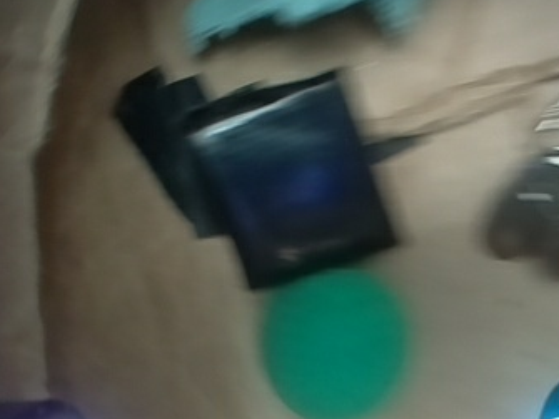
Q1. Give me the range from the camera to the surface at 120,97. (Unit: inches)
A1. Its depth is about 6.7 inches.

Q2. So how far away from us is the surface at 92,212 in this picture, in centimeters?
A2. Somewhere near 16.2 centimeters.

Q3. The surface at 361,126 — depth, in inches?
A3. About 5.2 inches.

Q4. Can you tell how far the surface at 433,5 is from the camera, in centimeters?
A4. It's about 15.2 centimeters away.

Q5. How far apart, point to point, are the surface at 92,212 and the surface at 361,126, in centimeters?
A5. Estimated: 8.3 centimeters.

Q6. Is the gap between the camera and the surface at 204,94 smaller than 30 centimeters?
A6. Yes

